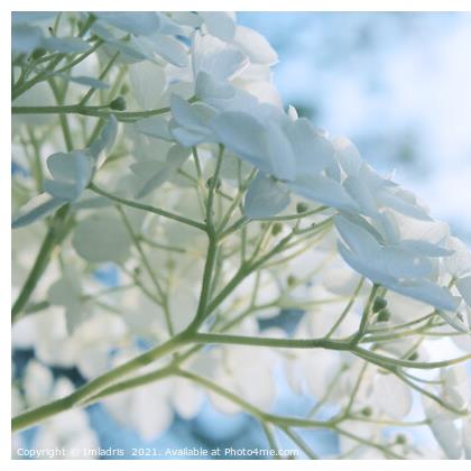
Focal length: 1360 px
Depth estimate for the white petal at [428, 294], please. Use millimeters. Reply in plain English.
It's 287 mm away.
